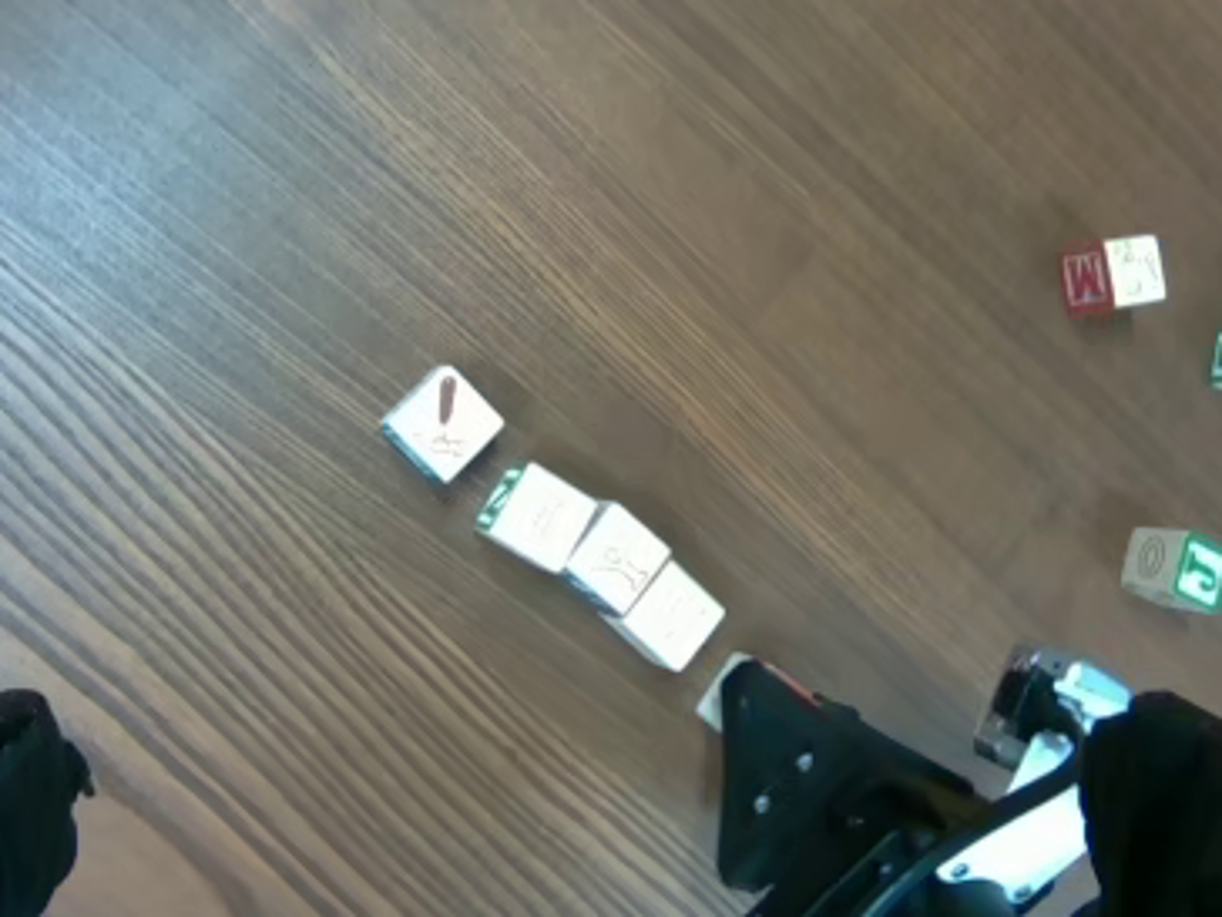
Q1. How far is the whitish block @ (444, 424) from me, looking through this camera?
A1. around 38.2 cm

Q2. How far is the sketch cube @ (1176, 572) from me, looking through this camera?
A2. around 48.2 cm

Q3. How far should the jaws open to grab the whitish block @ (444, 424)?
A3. around 3.1 cm

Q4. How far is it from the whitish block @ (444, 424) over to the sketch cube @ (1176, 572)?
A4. around 33.5 cm

